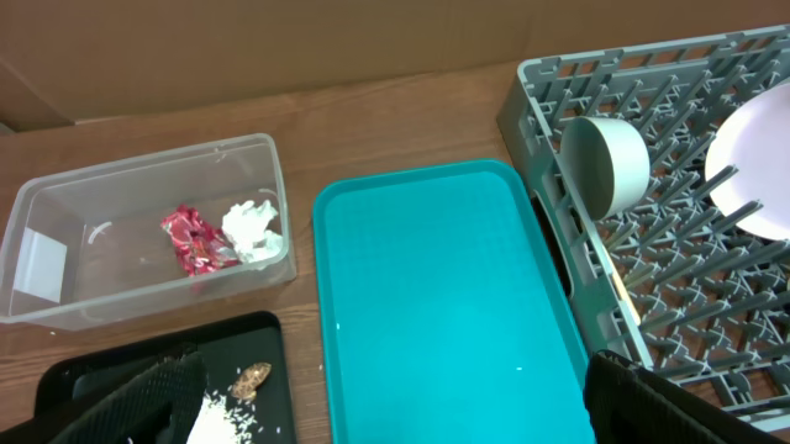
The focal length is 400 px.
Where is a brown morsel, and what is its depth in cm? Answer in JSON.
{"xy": [251, 379], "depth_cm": 45.0}
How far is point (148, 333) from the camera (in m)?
0.50
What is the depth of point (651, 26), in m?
0.69
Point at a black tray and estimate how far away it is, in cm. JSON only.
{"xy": [267, 339], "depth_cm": 49.2}
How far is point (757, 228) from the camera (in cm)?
49.4
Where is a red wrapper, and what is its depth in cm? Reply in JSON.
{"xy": [191, 238], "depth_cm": 51.0}
